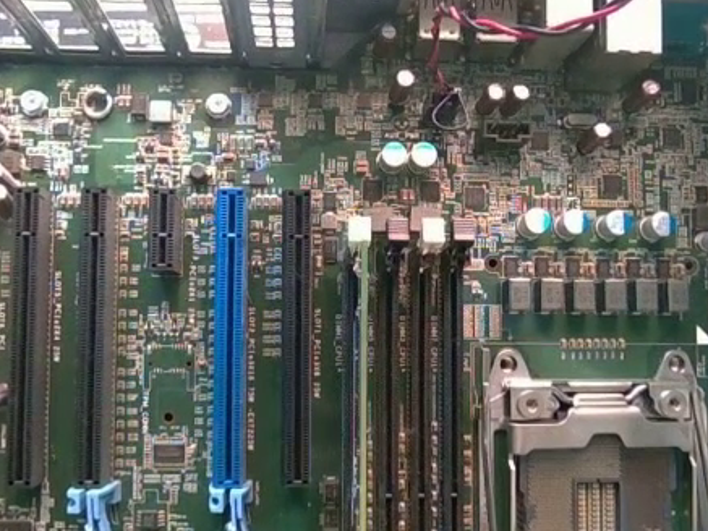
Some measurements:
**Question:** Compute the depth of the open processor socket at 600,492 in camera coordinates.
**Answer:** 20.1 cm

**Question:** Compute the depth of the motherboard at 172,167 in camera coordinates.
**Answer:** 20.7 cm

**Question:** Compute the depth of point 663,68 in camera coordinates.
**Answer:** 22.6 cm

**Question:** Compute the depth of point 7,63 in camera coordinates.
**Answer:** 20.7 cm

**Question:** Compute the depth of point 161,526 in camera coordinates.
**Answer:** 19.0 cm

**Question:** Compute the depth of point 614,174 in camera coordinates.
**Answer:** 21.9 cm

